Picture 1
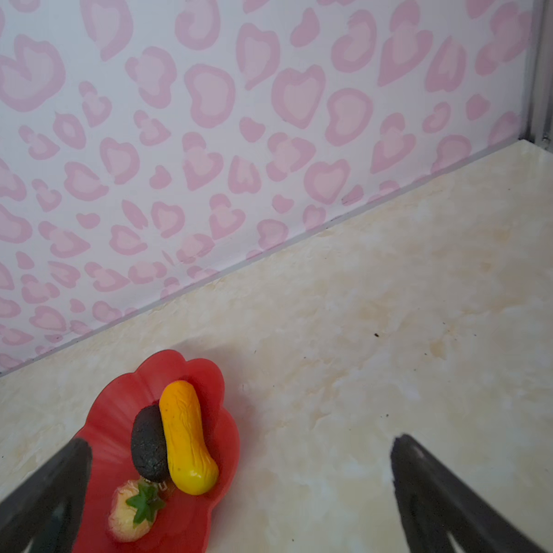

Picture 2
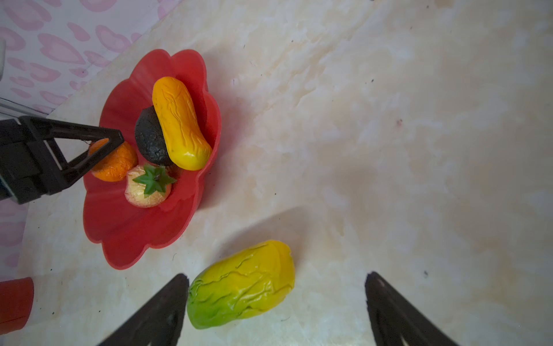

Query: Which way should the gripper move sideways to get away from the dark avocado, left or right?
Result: right
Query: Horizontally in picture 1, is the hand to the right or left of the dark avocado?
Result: right
